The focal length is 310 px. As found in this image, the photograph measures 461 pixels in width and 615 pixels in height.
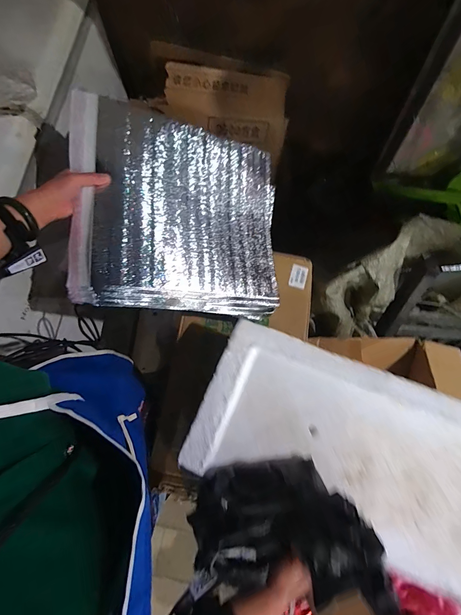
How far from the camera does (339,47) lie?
1077mm

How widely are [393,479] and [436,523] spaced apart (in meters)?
0.09

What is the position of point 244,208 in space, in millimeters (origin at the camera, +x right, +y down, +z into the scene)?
(33, -232, 718)

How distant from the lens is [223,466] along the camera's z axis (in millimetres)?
511

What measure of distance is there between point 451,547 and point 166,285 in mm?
622

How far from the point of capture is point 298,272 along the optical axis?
774 millimetres

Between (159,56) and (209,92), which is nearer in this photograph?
(209,92)

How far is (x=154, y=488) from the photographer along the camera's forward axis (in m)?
0.63

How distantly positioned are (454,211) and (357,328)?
49.2cm

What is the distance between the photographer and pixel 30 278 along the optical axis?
69.0 centimetres

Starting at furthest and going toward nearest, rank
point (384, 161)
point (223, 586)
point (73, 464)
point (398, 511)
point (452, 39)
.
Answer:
point (384, 161), point (452, 39), point (398, 511), point (223, 586), point (73, 464)

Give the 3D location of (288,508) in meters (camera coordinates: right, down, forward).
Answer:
(0.081, 0.278, 0.424)

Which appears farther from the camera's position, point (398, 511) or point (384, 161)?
point (384, 161)

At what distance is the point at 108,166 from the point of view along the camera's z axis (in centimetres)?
56.3

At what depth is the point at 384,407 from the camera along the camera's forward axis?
0.55 m

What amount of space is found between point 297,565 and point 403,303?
651 millimetres

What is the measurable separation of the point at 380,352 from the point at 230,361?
44.5cm

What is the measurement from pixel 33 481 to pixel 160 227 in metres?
0.46

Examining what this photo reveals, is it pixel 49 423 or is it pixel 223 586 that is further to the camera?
pixel 223 586

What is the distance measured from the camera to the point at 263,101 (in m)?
1.01

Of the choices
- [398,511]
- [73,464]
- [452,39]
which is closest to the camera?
[73,464]

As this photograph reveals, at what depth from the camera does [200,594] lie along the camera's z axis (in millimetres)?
410

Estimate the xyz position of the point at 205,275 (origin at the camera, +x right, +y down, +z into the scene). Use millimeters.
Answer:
(-51, -65, 621)
